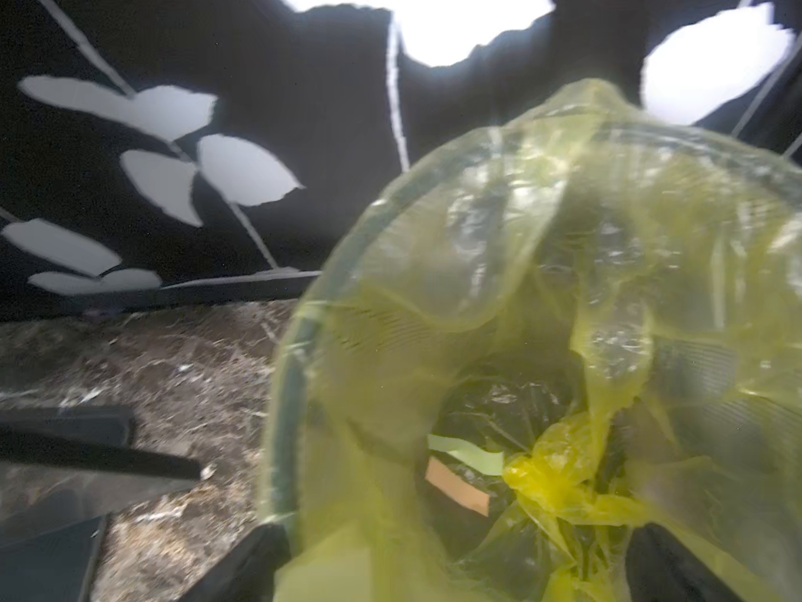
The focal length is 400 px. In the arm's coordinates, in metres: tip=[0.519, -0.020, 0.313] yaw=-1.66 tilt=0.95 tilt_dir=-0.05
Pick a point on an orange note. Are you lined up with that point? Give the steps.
Orange note: at (456, 485)
Where the gripper would land, going straight down: (468, 539)
Error right in the image: about -0.011 m
Error up in the image: about 0.039 m
Image right, in the arm's axes = (cos(yaw), sin(yaw)) = (cos(-1.66), sin(-1.66)) = (-0.089, -0.996)
Image up, in the arm's axes = (-sin(yaw), cos(yaw)) = (0.996, -0.089)
Move = error right * image right + error up * image up = -0.011 * (-0.089, -0.996) + 0.039 * (0.996, -0.089) = (0.040, 0.007) m
New position = tip + move = (0.519, -0.020) + (0.040, 0.007) = (0.559, -0.013) m
Length of the move = sqrt(0.040^2 + 0.007^2) = 0.041 m
Lined up (within 0.02 m)? 0.041 >= 0.02, so no
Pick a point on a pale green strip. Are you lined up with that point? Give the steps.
Pale green strip: at (464, 452)
Where the gripper would land, going straight down: (468, 539)
Error right in the image: about -0.003 m
Error up in the image: about 0.065 m
Image right, in the arm's axes = (cos(yaw), sin(yaw)) = (cos(-1.66), sin(-1.66)) = (-0.089, -0.996)
Image up, in the arm's axes = (-sin(yaw), cos(yaw)) = (0.996, -0.089)
Move = error right * image right + error up * image up = -0.003 * (-0.089, -0.996) + 0.065 * (0.996, -0.089) = (0.065, -0.003) m
New position = tip + move = (0.519, -0.020) + (0.065, -0.003) = (0.584, -0.023) m
Length of the move = sqrt(0.065^2 + (-0.003)^2) = 0.065 m
Lined up (within 0.02 m)? 0.065 >= 0.02, so no
